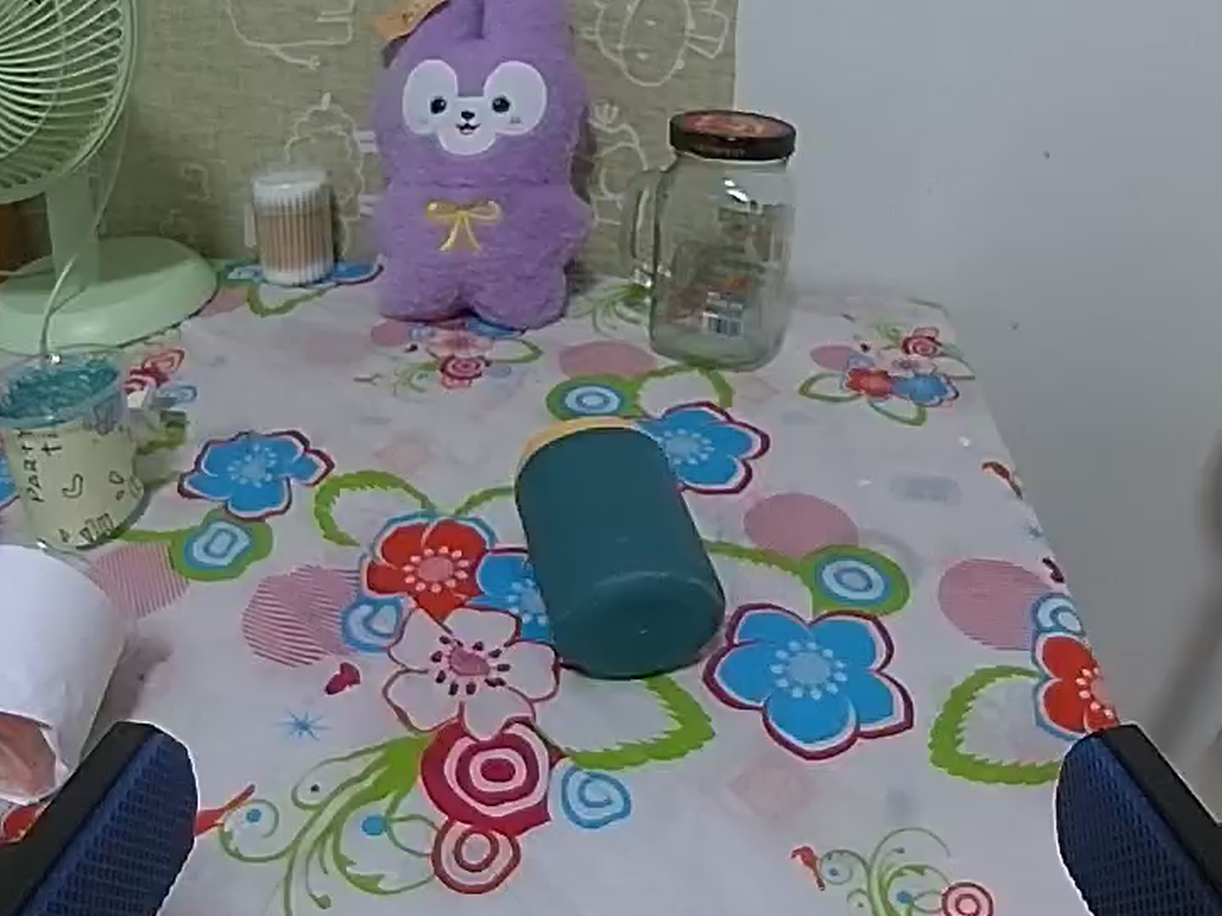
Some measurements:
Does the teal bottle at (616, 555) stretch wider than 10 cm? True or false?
false
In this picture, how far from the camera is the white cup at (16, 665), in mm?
about 296 mm
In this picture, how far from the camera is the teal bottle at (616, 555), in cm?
about 37.7 cm
